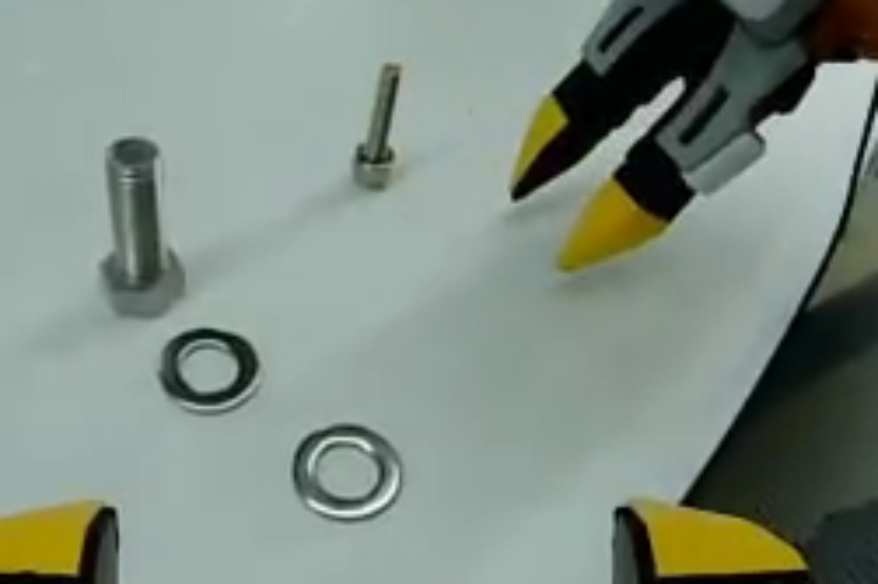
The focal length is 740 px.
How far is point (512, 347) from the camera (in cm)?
28.5
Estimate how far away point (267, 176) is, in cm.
34.5
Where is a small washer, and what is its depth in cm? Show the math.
Position in the image: (194, 340)
Opposite edges: (159, 370), (260, 370)
Size in pixels = 260 − 159 = 101 px
Real size ≈ 3.7 cm
Depth = focal length × real size ÷ size in pixels = 740 × 3.7 ÷ 101 = 27.1 cm
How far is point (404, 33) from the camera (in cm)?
47.2
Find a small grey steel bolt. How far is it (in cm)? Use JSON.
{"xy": [141, 278], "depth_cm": 26.8}
